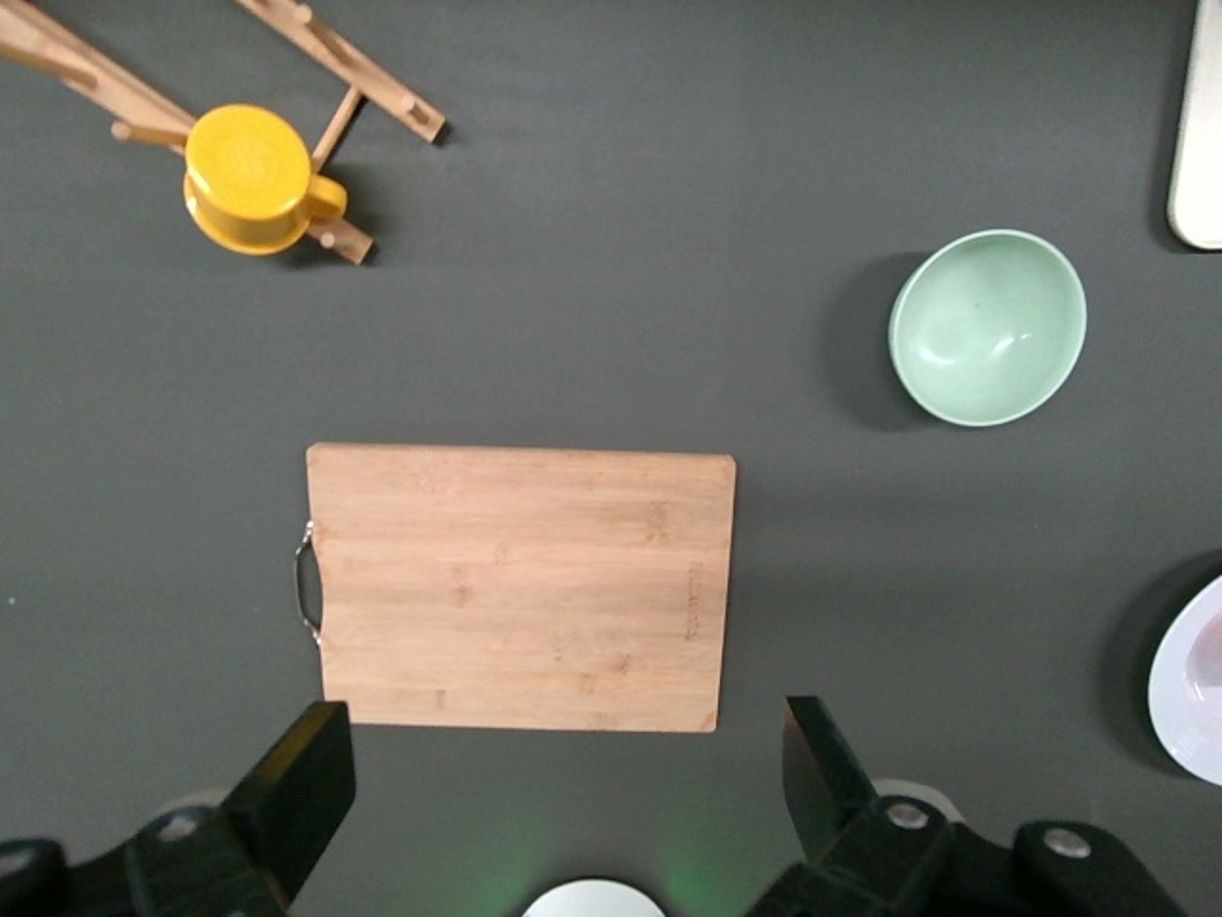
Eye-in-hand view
the wooden cutting board width, estimated	33 cm.
the plate at (1186, 673) distance from lens	62 cm.
